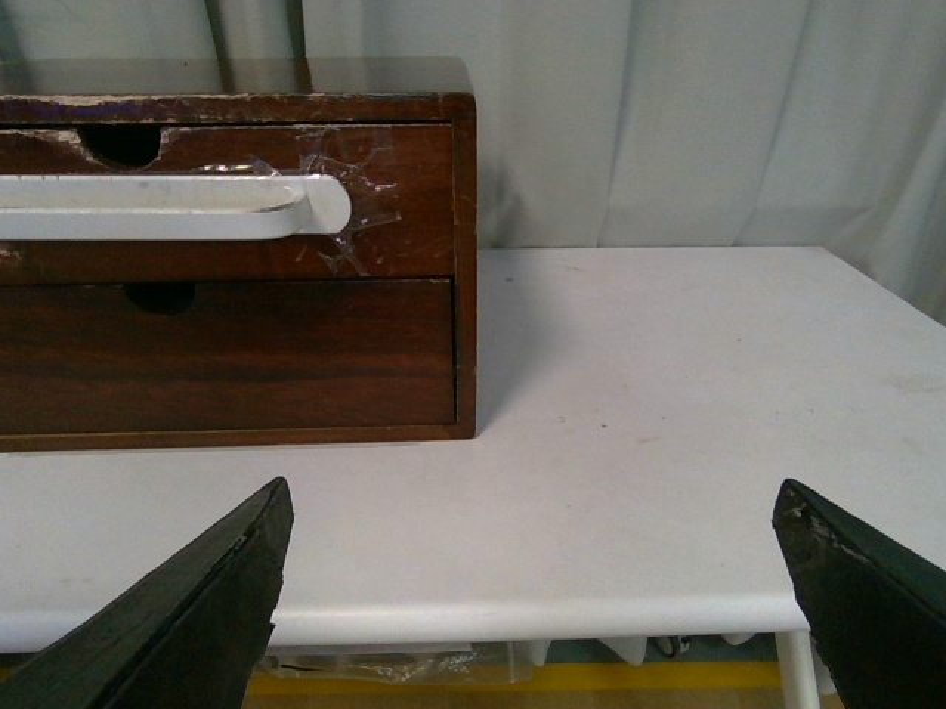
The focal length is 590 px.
how much left or right till im lined up with the handle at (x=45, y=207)
21.9 cm to the left to line up with the handle.
Could you work out how far sideways the hand has to go to line up with the drawer at (x=238, y=361)?
Estimate: 14.8 cm to the left.
